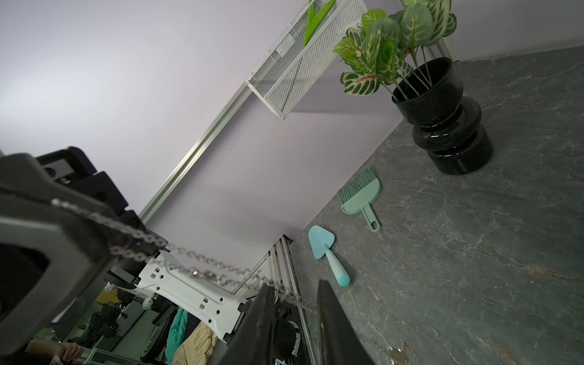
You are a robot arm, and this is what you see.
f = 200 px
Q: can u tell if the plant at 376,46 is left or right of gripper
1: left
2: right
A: 2
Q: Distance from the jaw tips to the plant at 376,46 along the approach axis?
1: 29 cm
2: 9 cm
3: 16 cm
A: 1
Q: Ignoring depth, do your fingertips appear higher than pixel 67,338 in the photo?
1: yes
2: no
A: 1
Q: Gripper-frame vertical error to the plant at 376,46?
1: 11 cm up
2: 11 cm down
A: 1
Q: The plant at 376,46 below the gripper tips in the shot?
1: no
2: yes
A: 1
